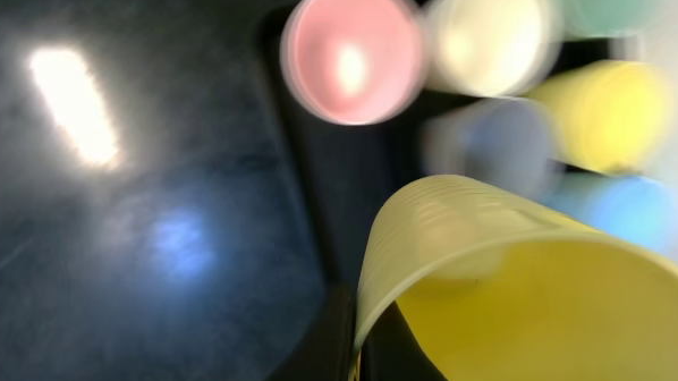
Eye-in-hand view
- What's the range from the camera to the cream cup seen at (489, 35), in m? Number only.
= 0.204
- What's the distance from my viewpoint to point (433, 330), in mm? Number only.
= 135
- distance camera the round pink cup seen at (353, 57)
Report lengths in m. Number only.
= 0.198
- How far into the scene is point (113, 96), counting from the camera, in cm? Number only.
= 24.3
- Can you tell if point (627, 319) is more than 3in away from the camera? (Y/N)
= Y
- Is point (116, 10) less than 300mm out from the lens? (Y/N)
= Y
